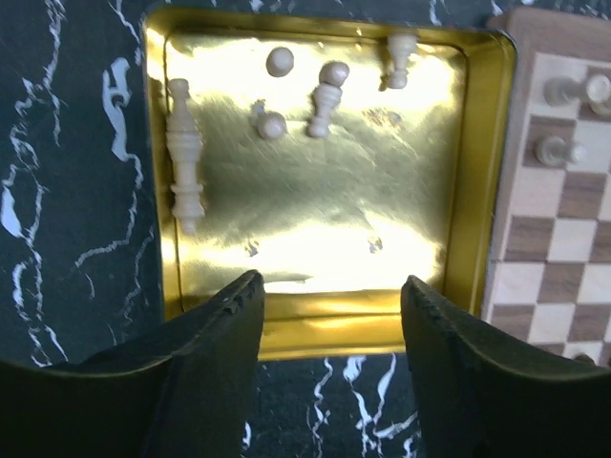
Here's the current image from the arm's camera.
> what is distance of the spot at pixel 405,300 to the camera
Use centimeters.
12.5 cm
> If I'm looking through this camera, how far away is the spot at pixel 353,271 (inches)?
10.3 in
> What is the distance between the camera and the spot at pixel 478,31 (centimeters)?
18.4 cm
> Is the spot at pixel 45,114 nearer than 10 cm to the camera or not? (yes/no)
no
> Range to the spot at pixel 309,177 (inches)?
9.6 in
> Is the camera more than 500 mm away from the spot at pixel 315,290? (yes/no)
no
